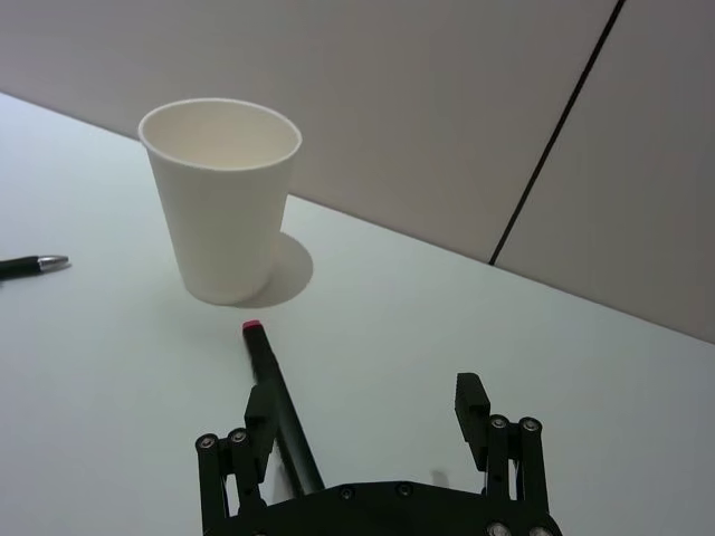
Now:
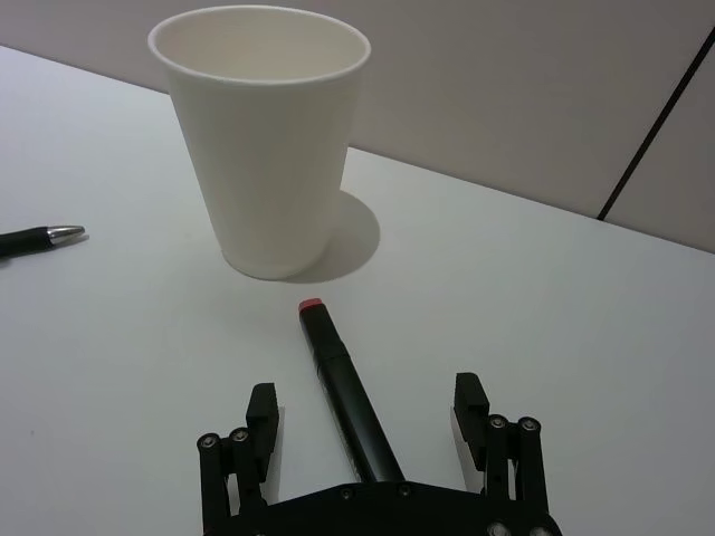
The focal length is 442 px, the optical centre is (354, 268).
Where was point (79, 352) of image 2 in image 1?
[65, 358]
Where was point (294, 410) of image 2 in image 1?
[235, 404]
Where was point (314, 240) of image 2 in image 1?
[258, 275]
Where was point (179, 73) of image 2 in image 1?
[161, 159]
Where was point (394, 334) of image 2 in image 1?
[317, 349]
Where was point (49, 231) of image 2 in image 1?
[39, 260]
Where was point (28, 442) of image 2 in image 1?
[25, 426]
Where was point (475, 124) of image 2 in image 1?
[392, 185]
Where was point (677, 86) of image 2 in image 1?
[531, 171]
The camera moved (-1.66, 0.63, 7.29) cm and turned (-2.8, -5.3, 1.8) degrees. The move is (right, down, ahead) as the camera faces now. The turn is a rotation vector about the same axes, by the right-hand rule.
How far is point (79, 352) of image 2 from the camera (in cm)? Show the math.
Same point in image 1: (65, 358)
Lens distortion: small
Corrected for the turn = (65, 358) rotated by (2.8, 5.3, -1.8) degrees = (125, 339)
Disparity in x = 125 - 79 = 46 px
Pixels from centre = 125 - 354 = -229 px
Depth = (focal length * move right - pixels from centre * move ahead) / disparity = (442 * (-1.66) - (-229) * 7.29) / 46 = (-733.72 - (-1669.41)) / 46 = 935.69 / 46 = 20.3 cm
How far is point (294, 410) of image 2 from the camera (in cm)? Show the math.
Same point in image 1: (235, 404)
Lens distortion: small
Corrected for the turn = (235, 404) rotated by (2.8, 5.3, -1.8) degrees = (283, 381)
Disparity in y = 381 - 410 = -29 px
Pixels from centre = 381 - 268 = 113 px
Depth = (focal length * move down - pixels from centre * move ahead) / disparity = (442 * 0.63 - 113 * 7.29) / (-29) = (278.46 - 823.77) / (-29) = -545.31 / (-29) = 18.8 cm
